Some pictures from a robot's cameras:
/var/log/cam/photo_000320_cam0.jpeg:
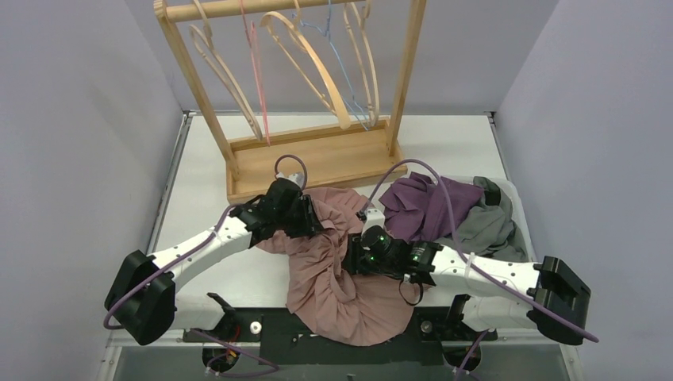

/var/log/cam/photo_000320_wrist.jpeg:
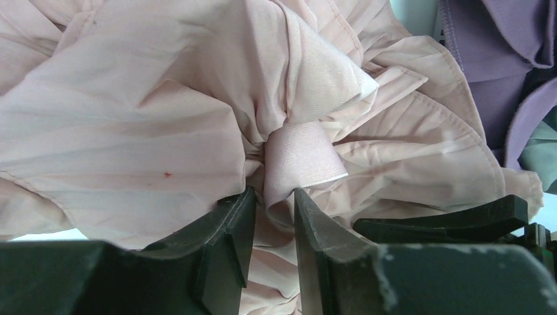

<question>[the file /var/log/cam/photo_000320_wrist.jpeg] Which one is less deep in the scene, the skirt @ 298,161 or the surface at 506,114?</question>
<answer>skirt @ 298,161</answer>
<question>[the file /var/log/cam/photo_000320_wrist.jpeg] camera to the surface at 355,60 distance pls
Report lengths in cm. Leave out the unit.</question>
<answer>19.4</answer>
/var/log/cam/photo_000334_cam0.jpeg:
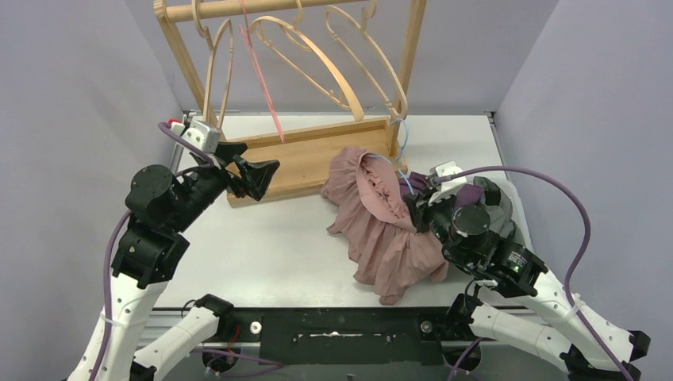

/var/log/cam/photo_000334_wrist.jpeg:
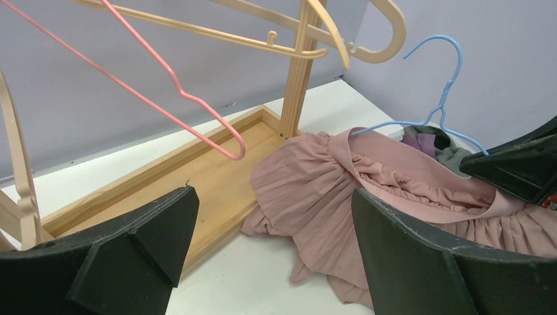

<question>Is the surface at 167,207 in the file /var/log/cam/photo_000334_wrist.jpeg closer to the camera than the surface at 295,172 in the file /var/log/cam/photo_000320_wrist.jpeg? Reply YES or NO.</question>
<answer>YES</answer>
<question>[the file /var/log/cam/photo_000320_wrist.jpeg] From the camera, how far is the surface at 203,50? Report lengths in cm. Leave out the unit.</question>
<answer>12.7</answer>
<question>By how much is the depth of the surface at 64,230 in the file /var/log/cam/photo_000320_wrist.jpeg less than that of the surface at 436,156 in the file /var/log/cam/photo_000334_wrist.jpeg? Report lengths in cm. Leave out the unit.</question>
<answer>47.6</answer>
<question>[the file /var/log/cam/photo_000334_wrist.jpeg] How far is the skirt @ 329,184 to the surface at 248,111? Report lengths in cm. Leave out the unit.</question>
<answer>42.0</answer>
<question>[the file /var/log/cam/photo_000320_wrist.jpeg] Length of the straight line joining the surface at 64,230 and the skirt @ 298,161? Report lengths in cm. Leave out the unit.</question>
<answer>13.4</answer>
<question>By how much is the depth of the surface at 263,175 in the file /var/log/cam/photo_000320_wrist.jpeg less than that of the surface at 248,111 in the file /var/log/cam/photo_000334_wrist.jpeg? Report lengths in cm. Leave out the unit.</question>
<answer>62.6</answer>
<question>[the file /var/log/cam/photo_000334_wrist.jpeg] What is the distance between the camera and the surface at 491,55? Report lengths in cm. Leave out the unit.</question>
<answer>68.3</answer>
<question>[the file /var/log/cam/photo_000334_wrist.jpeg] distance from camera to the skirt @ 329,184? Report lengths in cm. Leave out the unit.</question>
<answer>42.8</answer>
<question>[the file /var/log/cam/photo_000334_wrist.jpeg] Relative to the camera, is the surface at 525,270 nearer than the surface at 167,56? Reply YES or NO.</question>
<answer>YES</answer>
